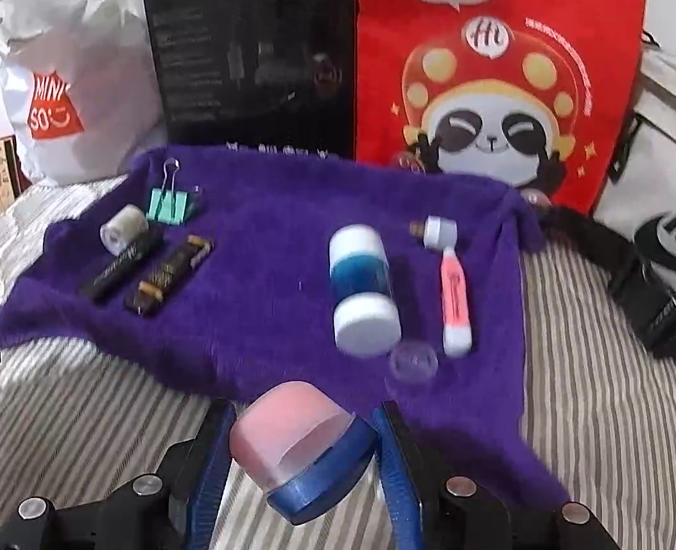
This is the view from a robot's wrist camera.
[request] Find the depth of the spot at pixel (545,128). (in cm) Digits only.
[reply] 27.5
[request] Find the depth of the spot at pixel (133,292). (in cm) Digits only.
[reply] 24.4
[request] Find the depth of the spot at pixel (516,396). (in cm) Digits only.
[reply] 16.3
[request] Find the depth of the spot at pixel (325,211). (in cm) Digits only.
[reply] 32.0
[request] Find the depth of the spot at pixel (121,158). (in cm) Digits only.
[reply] 38.6
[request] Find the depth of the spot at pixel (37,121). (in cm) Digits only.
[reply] 31.3
